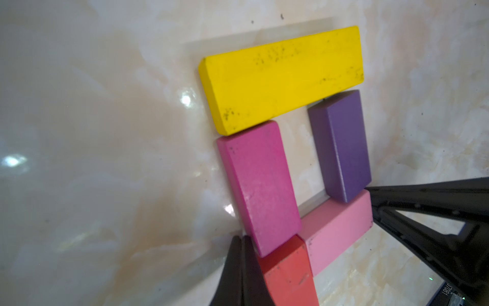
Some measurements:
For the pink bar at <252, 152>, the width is 30 millimetres.
